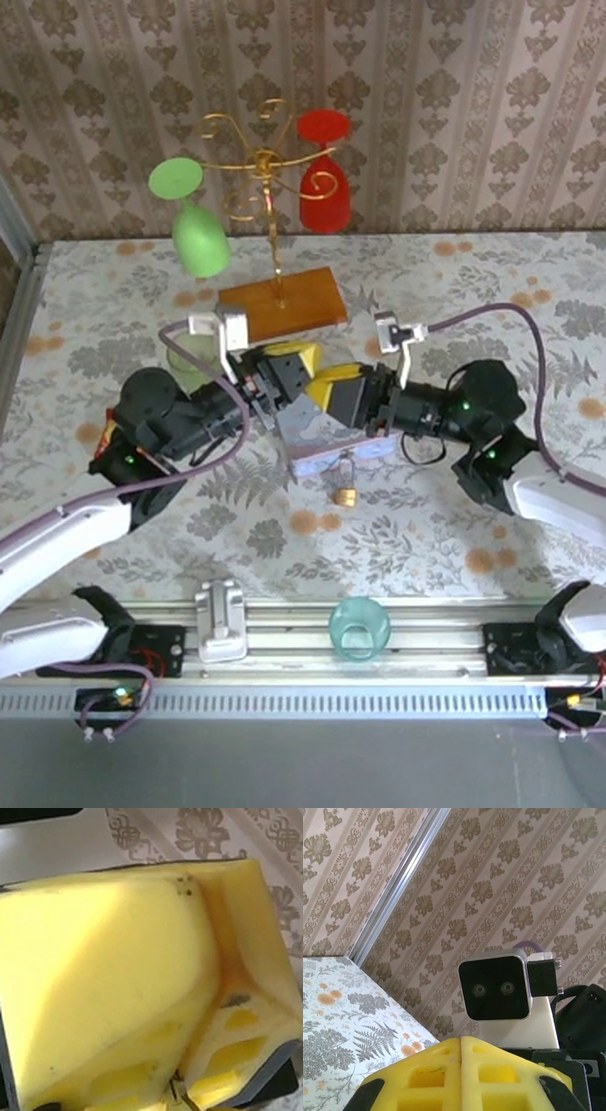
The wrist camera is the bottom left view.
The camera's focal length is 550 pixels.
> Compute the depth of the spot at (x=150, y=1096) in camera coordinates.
The camera sees the spot at (x=150, y=1096) at a depth of 92 millimeters.
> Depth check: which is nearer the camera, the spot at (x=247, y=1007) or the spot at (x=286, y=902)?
For the spot at (x=247, y=1007) versus the spot at (x=286, y=902), closer to the camera is the spot at (x=247, y=1007).
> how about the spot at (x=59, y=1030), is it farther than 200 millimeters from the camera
No.
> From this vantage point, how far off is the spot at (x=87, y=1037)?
The distance between the lens and the spot at (x=87, y=1037) is 74 millimeters.
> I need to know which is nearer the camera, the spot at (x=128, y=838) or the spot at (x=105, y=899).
In the depth comparison of the spot at (x=128, y=838) and the spot at (x=105, y=899), the closer one is the spot at (x=105, y=899).
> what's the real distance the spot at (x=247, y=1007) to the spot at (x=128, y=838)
Straight-line distance, the spot at (x=247, y=1007) to the spot at (x=128, y=838): 613 millimeters.
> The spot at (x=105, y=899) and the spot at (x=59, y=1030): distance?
Measured in 3D, the distance from the spot at (x=105, y=899) to the spot at (x=59, y=1030) is 19 millimeters.
